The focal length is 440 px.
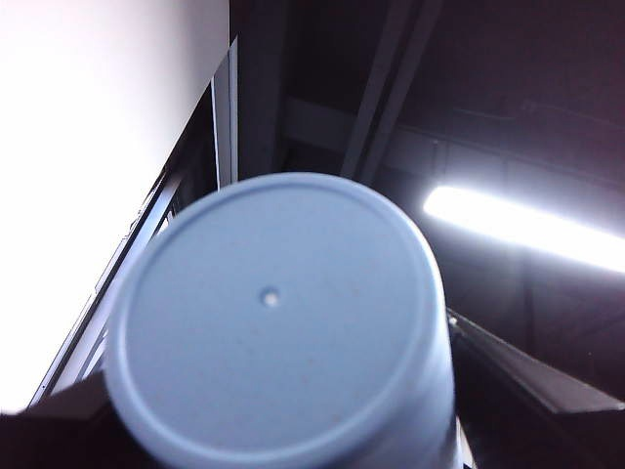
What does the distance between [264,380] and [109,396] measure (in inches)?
1.23

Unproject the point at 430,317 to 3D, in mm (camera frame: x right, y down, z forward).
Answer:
(19, 14, 76)

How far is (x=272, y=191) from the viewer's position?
0.096 m

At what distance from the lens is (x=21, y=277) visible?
105.1 cm

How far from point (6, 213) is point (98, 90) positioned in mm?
421

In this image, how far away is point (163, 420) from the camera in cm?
7.0

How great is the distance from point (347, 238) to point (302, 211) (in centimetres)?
1.2

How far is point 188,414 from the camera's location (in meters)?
0.071

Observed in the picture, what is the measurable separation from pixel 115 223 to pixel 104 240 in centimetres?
7.1

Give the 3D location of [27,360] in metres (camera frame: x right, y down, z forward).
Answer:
(-0.769, 0.330, 1.173)

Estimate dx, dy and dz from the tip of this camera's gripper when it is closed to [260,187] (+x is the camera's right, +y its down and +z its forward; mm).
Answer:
(-13, -37, -36)

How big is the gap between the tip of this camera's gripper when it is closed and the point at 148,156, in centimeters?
159.4

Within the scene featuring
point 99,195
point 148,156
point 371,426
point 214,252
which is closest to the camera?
point 371,426

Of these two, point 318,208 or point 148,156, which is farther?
point 148,156

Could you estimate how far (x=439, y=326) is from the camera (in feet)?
0.250

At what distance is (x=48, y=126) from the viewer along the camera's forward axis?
1.006 m

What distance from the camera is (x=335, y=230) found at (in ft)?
0.291

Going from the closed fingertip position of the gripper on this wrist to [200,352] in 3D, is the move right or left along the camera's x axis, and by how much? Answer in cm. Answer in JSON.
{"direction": "left", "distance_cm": 2.0}

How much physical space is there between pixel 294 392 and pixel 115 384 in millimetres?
31

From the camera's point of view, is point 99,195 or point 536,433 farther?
point 99,195

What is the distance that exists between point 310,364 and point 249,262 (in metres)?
0.024

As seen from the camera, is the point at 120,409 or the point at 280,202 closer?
the point at 120,409

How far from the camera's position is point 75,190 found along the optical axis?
3.838ft

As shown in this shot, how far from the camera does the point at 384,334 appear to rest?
0.246 ft

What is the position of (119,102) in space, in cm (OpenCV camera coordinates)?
(-58.1, -38.7, 129.6)

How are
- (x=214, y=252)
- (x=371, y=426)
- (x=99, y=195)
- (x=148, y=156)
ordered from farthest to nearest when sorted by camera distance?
1. (x=148, y=156)
2. (x=99, y=195)
3. (x=214, y=252)
4. (x=371, y=426)

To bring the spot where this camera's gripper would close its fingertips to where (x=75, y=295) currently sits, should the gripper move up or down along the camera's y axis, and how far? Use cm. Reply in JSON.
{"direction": "down", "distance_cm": 15.1}
